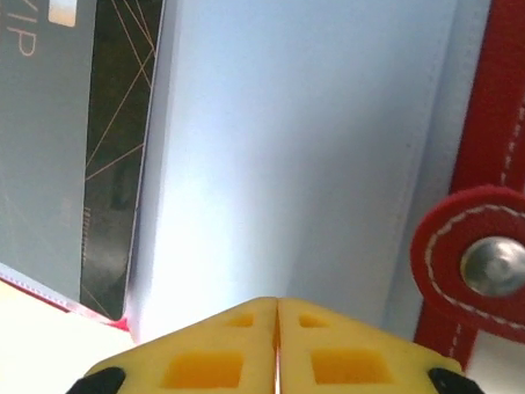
* **gripper approach offset of the thin credit card at (71, 20):** 0.039 m
* **left or right from the fingertips to the thin credit card at (71, 20):** left
* **Image vertical correction to aim the fingers at the thin credit card at (71, 20):** up
